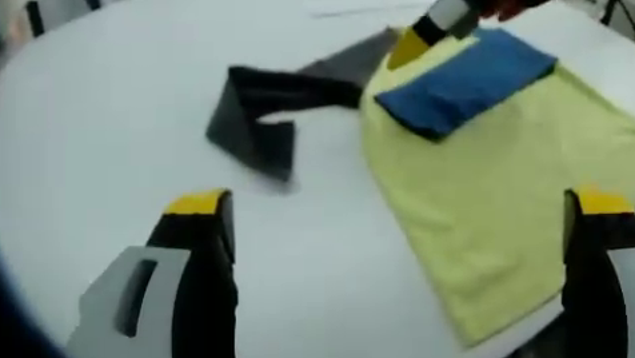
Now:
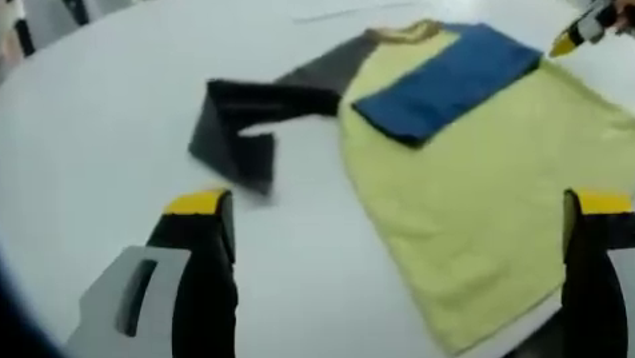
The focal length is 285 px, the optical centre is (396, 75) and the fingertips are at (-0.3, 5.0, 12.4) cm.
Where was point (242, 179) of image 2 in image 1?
[261, 165]
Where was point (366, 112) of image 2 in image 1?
[388, 105]
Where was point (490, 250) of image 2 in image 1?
[505, 245]
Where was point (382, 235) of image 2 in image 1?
[402, 226]
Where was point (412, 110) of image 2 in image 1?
[433, 105]
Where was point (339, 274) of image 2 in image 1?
[358, 262]
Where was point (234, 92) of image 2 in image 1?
[255, 79]
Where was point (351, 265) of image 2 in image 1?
[370, 254]
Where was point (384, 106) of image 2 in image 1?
[406, 100]
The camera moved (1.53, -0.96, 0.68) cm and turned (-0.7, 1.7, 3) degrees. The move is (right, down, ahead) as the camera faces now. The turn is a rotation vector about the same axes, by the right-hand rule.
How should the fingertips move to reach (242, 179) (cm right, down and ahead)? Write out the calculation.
Same point in image 1: (261, 165)
Lens distortion: too large to triangulate
Estimated depth ≈ 22.6 cm
Right of the camera ≈ -14.4 cm
Down from the camera ≈ 9.8 cm
Offset = (right, down, depth) - fingertips = (-14.4, 9.8, 22.6) - (-0.3, 5.0, 12.4) = (-14.1, 4.8, 10.2) cm
If I closed now, would that point be between the fingertips? no
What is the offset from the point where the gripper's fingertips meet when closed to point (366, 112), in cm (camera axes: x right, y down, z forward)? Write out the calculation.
Same point in image 1: (388, 105)
Lens distortion: small
Without the rotation = (388, 105) rotated by (0.7, -1.7, -3) degrees = (381, 102)
Shift in x = 381 - 366 = 15 px
Pixels from centre = 381 - 396 = -15 px
Depth = (focal length × move right - pixels from centre × move ahead) / shift = (285 × 1.53 - (-15) × 0.68) / 15 = (436.05 - (-10.2)) / 15 = 446.25 / 15 = 29.8 cm
Right of the camera = (x - centre x) × depth / focal length = (366 - 396) × 29.8 / 285 = -3.1 cm
Down from the camera = (y - centre y) × depth / focal length = (112 - 75) × 29.8 / 285 = 3.9 cm
Offset = (right, down, depth) - fingertips = (-3.1, 3.9, 29.8) - (-0.3, 5.0, 12.4) = (-2.8, -1.1, 17.4) cm
If I closed now, would that point be between the fingertips? no
